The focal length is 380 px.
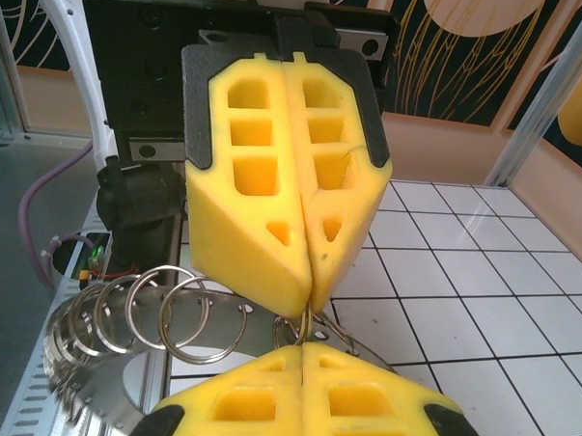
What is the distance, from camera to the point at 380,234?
63.6 cm

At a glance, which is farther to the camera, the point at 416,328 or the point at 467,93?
the point at 467,93

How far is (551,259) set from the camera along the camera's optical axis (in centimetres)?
67.0

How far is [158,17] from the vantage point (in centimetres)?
10.8

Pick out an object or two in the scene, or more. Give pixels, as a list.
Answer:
- top link (311, 329)

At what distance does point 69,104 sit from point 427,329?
2.262 ft

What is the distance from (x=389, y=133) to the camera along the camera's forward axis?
0.80 m

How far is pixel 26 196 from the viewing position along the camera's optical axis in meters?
0.35

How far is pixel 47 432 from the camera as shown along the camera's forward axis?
1.072 feet

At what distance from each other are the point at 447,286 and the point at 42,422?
518 mm

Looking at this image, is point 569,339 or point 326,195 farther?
point 569,339

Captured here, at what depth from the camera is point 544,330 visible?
0.53 m

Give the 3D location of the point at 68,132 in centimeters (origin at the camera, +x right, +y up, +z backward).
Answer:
(-40.3, 15.4, -68.8)

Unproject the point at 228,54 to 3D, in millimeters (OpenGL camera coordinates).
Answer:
(-16, 42, -100)

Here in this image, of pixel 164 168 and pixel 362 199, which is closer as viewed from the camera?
pixel 362 199

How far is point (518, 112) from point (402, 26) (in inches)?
13.62

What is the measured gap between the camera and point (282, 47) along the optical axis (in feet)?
0.34

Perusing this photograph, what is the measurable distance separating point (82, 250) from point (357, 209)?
49.8cm
